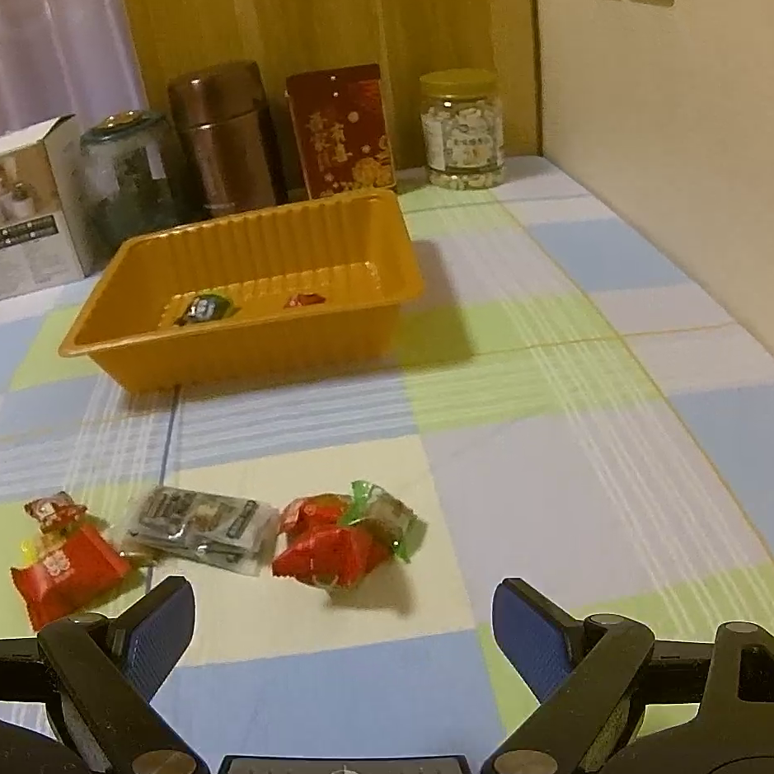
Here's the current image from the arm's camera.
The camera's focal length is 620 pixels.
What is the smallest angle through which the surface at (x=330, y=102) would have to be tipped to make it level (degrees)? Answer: 89
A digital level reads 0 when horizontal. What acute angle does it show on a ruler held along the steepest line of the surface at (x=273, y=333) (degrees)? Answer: 67
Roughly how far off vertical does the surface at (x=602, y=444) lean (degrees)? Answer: 90
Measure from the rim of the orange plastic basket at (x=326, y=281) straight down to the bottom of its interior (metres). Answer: 0.061
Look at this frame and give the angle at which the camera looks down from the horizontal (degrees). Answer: 38
